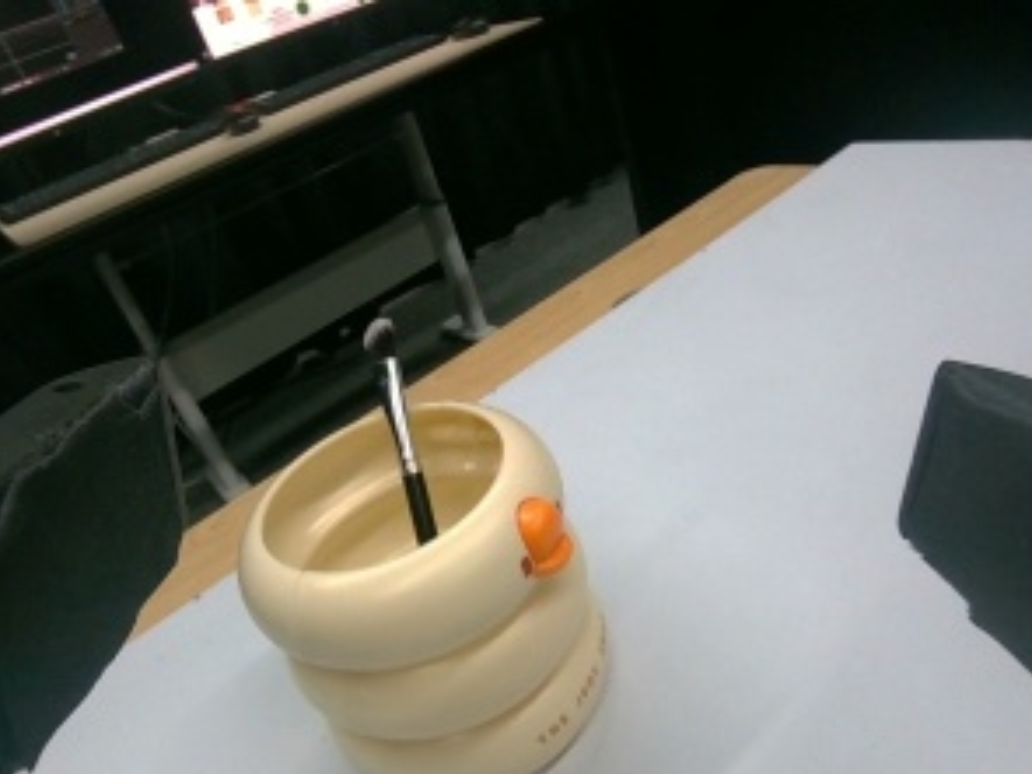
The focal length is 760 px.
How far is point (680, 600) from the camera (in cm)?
28.9
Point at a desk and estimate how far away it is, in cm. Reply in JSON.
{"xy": [271, 138], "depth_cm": 112.9}
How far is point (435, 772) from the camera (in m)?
0.231
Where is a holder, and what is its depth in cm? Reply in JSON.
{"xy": [435, 607], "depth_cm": 20.1}
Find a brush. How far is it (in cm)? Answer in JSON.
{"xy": [400, 429], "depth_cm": 25.5}
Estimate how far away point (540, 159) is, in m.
2.593
